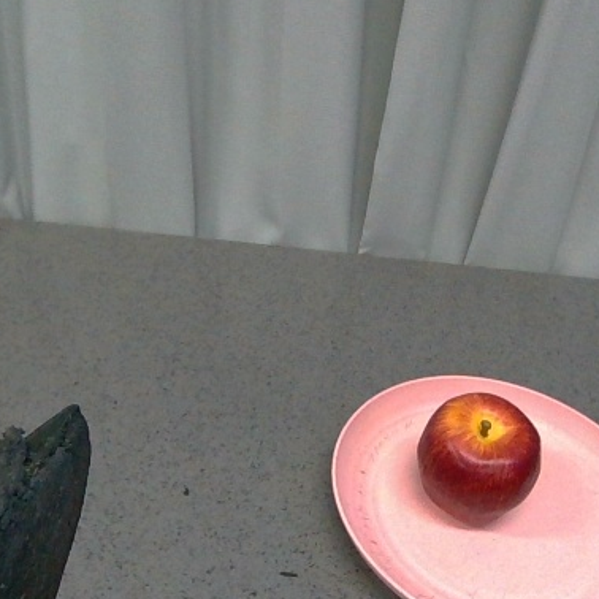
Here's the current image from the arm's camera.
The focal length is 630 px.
Give the two-axis move, ignoring depth, that centers the gripper on the salmon-pink plate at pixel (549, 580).
Options: right 15 cm; up 28 cm | left 15 cm; up 28 cm | left 15 cm; down 28 cm | right 15 cm; down 28 cm
right 15 cm; down 28 cm
Check the distance from my fingertips to the apple.
Options: 72 cm | 32 cm | 22 cm | 48 cm
32 cm
